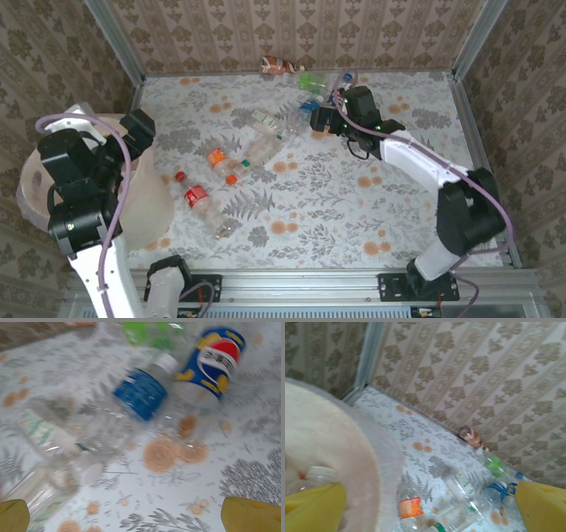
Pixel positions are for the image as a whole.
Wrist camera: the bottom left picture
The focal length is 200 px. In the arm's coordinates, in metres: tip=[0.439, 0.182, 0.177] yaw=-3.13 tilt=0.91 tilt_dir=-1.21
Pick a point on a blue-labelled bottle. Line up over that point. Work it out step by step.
Blue-labelled bottle: pixel (141, 394)
Where the gripper would land: (178, 510)
Offset right in the picture ≈ -0.017 m
Offset up in the picture ≈ 0.130 m
Picture right, in the arm's axes = (cos(yaw), sin(yaw)) = (cos(-3.13), sin(-3.13)) = (-1.000, -0.012)
Picture up, in the arm's axes = (-sin(yaw), cos(yaw)) = (0.012, -1.000)
Move = offset right × picture right + offset up × picture up = -0.017 × (-1.000, -0.012) + 0.130 × (0.012, -1.000) = (0.019, -0.130) m
Goal = tip + move = (0.439, 0.182) + (0.019, -0.130) = (0.458, 0.052) m
Length of the move = √(0.019² + (-0.130)²) = 0.131 m
Lined up already (within 0.02 m)? 0.131 ≥ 0.02, so no
